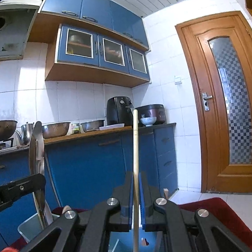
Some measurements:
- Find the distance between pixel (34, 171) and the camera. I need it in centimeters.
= 13.5
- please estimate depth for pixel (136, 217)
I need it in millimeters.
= 93
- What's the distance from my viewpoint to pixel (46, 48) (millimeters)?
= 995
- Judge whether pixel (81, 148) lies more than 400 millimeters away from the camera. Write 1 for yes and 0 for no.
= 1
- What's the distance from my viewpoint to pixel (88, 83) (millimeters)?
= 1321
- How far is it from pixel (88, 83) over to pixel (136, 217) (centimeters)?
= 138.6
